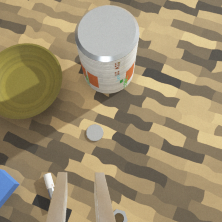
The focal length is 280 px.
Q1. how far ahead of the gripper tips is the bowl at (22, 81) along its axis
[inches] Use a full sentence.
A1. Counting only the direction the gripper points, the bowl at (22, 81) is ahead of the jaw tips by 11.1 in.

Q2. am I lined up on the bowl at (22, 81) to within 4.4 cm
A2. No

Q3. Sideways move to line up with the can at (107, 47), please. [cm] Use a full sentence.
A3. The left/right gap between the gripper fingers and the can at (107, 47) measures 2.9 cm right.

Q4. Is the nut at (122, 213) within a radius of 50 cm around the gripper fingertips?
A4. Yes

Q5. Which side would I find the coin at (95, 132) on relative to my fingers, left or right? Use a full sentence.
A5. To grasp the coin at (95, 132), the jaws have to slide right.

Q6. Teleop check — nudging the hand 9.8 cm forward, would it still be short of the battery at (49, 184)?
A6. Yes

